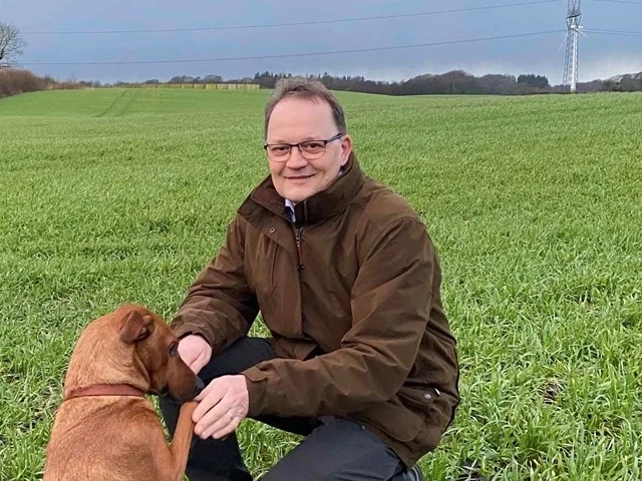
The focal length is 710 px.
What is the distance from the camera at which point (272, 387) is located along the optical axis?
2445 millimetres

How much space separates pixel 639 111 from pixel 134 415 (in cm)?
2277

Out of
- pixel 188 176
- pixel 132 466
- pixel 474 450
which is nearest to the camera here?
pixel 132 466

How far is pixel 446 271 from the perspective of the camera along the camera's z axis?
22.5 ft

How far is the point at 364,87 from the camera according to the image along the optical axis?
53963 mm

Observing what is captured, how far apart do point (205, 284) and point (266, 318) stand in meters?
0.38

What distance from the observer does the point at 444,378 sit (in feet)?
9.43

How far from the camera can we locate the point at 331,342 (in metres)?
2.91

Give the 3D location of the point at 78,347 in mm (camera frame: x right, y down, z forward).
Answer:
(-909, 401, 2639)

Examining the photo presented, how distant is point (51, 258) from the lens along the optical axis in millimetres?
7732

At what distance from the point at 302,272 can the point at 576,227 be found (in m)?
6.03

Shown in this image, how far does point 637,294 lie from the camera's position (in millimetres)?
5594

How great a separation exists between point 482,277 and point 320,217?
3.99 m

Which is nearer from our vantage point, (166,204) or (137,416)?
(137,416)

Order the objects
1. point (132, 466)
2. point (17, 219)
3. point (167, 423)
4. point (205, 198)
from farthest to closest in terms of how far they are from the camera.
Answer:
point (205, 198) → point (17, 219) → point (167, 423) → point (132, 466)

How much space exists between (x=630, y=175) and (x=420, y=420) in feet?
32.7

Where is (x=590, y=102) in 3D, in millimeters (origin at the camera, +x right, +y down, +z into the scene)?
(9926, -5088, 26618)

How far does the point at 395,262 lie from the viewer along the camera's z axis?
8.61 feet

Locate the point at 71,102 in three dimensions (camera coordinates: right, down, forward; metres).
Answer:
(-18.76, -10.38, 52.93)

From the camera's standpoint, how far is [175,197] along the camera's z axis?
11393mm

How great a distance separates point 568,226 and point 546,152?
7380 mm

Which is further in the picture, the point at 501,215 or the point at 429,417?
the point at 501,215

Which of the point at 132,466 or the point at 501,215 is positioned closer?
the point at 132,466
